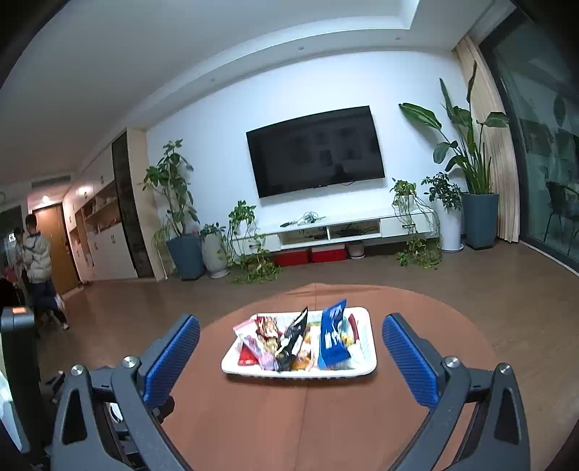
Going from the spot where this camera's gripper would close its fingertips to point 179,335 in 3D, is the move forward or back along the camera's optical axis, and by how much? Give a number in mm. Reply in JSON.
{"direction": "back", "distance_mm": 46}

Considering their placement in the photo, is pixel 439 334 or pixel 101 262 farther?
pixel 101 262

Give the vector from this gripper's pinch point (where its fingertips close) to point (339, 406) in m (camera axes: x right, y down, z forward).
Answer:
(0.070, 0.184, 0.124)

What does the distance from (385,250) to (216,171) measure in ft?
6.49

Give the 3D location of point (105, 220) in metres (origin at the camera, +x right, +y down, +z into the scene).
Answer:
(-3.001, -0.500, 2.679)

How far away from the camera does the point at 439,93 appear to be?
1.50 metres

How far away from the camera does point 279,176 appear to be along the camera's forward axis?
2.14 metres

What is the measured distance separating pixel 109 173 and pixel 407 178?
3.94 meters

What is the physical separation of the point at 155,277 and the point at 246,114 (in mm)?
2324

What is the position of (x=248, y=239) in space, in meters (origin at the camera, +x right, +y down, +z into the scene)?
(-0.393, -0.107, 2.129)

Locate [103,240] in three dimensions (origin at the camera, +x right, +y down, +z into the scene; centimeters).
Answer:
(-312.6, -16.9, 276.0)

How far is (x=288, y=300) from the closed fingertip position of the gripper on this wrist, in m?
0.49

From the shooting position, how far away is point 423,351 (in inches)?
2.79

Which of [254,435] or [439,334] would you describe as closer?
[254,435]

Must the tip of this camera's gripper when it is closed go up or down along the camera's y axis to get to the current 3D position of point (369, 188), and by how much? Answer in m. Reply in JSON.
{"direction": "up", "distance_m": 0.636}

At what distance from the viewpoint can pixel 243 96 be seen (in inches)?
78.78

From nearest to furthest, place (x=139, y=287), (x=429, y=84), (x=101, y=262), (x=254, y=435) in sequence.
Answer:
1. (x=254, y=435)
2. (x=429, y=84)
3. (x=139, y=287)
4. (x=101, y=262)

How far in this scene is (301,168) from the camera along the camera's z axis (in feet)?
6.78

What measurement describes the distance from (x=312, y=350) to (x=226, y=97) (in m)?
2.68

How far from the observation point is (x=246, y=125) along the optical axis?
2088 mm

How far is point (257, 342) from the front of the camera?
1.248ft

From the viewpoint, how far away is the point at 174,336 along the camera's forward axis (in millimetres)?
82

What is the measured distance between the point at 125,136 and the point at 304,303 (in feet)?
10.88

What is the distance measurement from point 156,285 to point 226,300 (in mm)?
1367

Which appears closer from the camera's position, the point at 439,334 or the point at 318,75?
the point at 439,334

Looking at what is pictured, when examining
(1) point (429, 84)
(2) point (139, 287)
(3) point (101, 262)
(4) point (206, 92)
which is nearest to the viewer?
(1) point (429, 84)

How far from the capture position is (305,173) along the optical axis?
6.807 feet
